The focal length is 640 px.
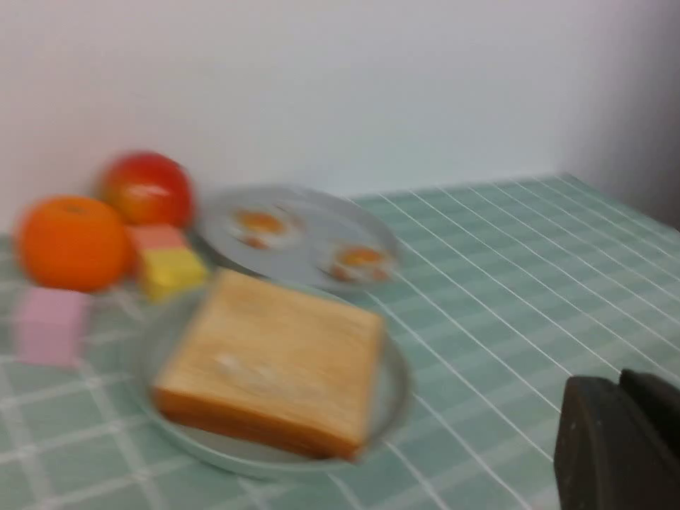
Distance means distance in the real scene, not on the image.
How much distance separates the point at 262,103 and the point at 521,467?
1.303ft

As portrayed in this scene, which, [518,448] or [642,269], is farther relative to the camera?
[642,269]

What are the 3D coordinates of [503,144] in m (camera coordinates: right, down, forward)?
(0.222, -0.150, 0.866)

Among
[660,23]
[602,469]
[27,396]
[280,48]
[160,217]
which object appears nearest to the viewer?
[602,469]

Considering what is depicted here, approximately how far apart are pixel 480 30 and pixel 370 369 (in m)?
0.49

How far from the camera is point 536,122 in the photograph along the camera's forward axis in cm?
88.1

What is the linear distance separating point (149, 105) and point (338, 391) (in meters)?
0.32

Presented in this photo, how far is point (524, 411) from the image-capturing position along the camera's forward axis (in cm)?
46.6

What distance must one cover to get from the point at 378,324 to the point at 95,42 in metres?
0.31

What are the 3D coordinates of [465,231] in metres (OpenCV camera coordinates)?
(0.146, -0.027, 0.741)

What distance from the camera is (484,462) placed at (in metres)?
0.41

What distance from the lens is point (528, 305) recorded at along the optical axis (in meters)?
0.61

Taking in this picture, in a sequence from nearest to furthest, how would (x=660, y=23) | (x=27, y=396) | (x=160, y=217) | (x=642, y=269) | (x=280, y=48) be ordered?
(x=27, y=396)
(x=160, y=217)
(x=280, y=48)
(x=642, y=269)
(x=660, y=23)

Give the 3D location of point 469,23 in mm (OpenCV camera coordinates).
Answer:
(146, -259, 716)

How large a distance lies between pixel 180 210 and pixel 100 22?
0.15m

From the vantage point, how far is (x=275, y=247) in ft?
1.91

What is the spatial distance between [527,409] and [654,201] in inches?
35.86

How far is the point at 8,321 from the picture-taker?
0.43m

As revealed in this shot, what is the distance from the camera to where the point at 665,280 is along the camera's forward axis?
740 mm

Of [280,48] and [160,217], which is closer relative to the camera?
[160,217]

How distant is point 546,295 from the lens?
0.64m

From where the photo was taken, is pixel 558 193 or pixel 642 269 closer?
pixel 642 269

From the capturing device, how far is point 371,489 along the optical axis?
0.37 m
